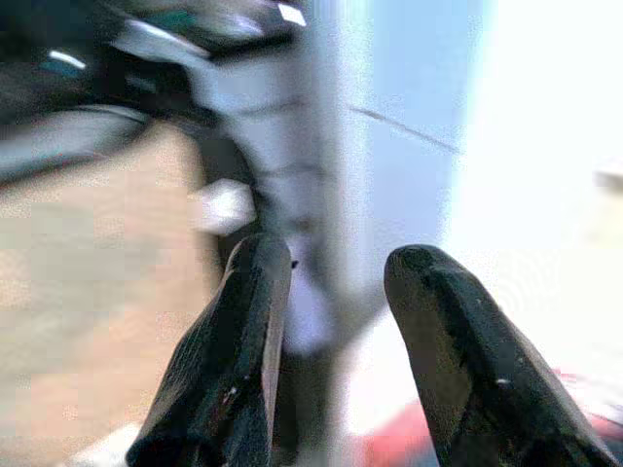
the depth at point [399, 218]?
35.8 cm
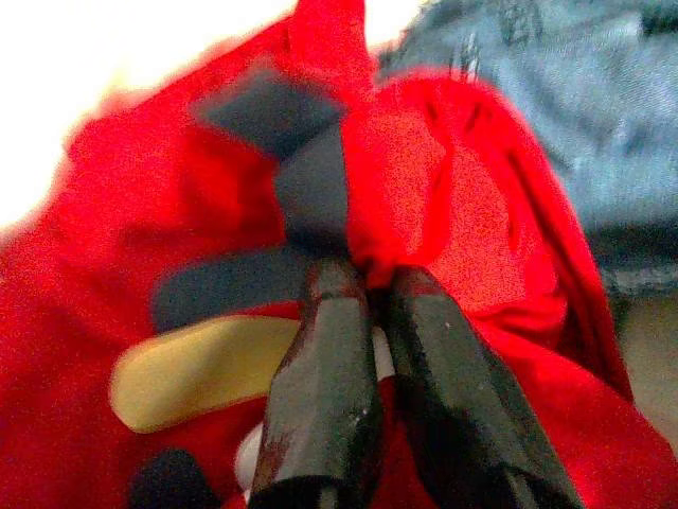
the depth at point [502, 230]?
11.8 cm
